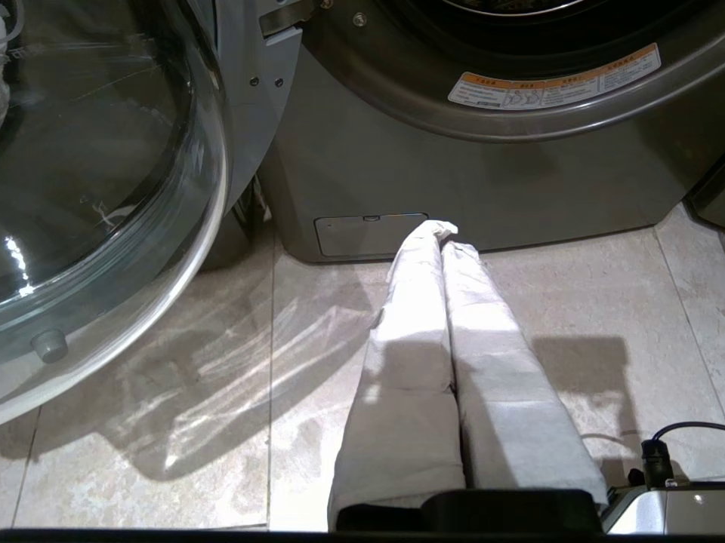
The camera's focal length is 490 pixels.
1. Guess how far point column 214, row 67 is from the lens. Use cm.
Approximately 30.0 cm.
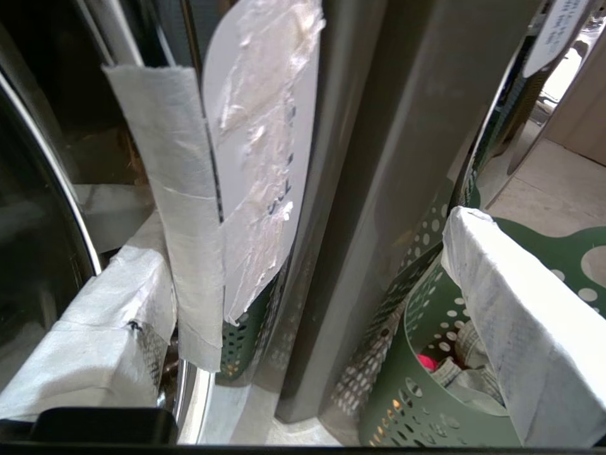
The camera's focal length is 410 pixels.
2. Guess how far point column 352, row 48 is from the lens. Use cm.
Approximately 17.9 cm.
